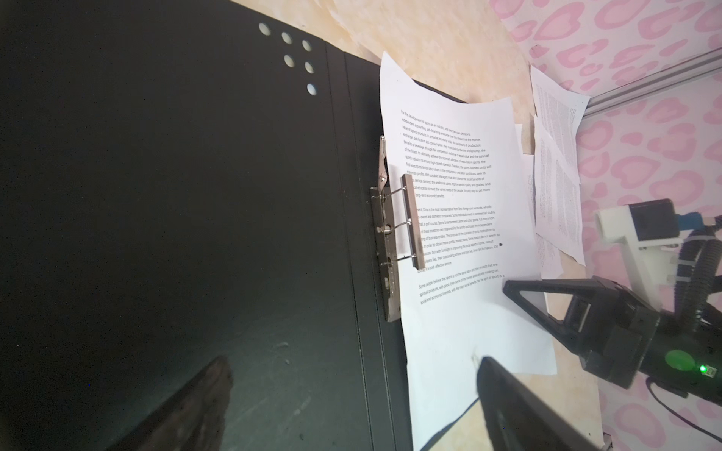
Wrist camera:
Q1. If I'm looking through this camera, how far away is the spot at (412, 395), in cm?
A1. 20.6

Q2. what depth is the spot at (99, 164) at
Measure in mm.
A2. 103

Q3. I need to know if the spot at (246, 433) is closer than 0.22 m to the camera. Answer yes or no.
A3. yes

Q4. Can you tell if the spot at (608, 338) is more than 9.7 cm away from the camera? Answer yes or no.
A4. yes

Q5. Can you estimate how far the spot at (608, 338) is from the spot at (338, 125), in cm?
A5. 28.2

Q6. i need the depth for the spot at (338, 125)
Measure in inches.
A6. 7.5

